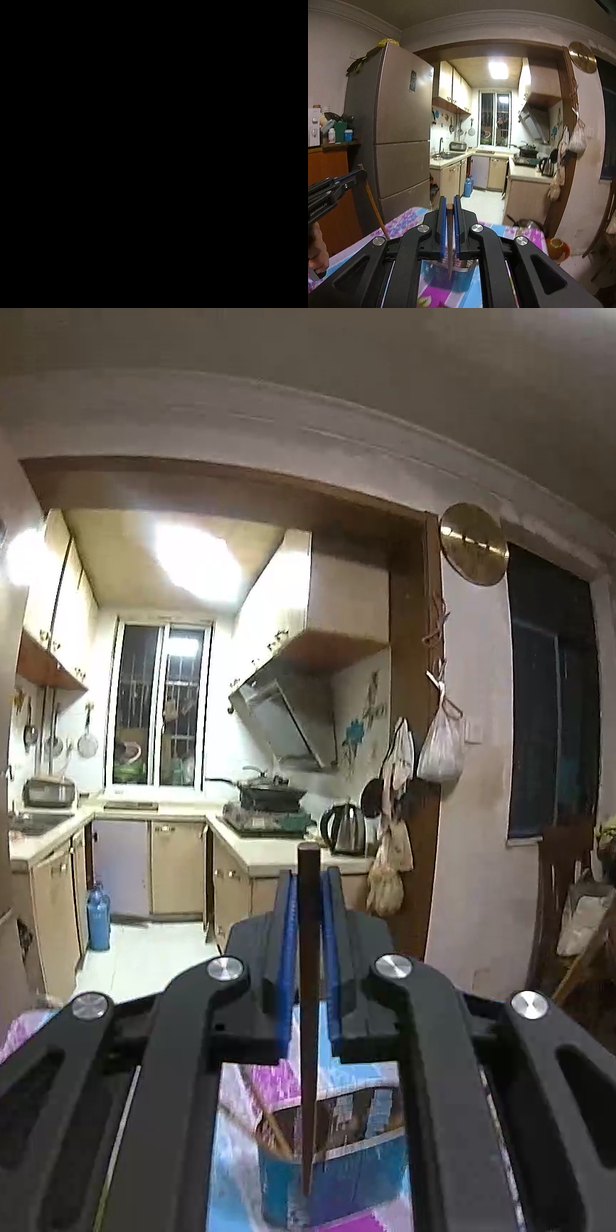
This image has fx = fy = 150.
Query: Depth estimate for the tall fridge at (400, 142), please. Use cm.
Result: 91.5 centimetres
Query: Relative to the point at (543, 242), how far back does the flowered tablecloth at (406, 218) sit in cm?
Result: 18.1 centimetres
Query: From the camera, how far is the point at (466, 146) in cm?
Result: 319.1 centimetres
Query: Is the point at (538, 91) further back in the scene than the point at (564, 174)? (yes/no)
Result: yes
